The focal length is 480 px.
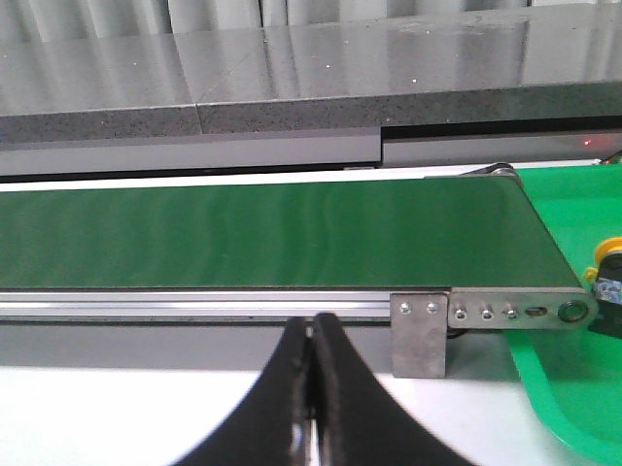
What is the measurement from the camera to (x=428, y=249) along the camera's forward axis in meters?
0.320

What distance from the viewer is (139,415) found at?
31.2cm

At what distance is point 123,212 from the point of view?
40.3cm

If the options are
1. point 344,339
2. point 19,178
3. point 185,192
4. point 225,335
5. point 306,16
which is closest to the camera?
point 344,339

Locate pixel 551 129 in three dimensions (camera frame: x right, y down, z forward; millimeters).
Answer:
(291, -110, 577)

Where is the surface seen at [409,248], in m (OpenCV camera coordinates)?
(0.069, 0.018, 0.324)

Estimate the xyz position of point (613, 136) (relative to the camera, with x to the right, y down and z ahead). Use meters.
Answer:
(0.359, -0.100, 0.566)

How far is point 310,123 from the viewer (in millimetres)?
577

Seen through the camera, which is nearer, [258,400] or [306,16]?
[258,400]

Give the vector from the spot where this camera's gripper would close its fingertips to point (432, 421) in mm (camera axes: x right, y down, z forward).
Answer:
(72, 88, 172)

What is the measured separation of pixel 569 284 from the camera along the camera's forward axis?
27.6 centimetres

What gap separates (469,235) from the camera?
1.084 feet

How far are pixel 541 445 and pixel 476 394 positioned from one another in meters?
0.044

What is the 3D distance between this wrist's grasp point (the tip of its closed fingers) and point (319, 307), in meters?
0.184

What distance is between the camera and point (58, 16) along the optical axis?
123.6cm

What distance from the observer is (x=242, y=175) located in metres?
0.629

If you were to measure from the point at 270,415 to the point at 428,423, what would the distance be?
9.67 inches

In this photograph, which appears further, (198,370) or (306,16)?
(306,16)

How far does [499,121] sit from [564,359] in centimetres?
34.4

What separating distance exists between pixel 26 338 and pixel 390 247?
0.969ft

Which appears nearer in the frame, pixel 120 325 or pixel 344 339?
pixel 344 339

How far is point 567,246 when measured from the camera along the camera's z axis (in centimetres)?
42.8

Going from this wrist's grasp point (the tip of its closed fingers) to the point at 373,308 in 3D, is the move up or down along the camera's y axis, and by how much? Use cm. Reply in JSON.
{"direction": "down", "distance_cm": 2.1}

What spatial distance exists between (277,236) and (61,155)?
17.16 inches

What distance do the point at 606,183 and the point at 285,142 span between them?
0.356m

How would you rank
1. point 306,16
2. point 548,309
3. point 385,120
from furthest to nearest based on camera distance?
point 306,16 → point 385,120 → point 548,309

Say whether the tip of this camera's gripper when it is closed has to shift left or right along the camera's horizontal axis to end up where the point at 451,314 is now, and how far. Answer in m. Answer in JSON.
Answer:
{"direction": "right", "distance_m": 0.082}
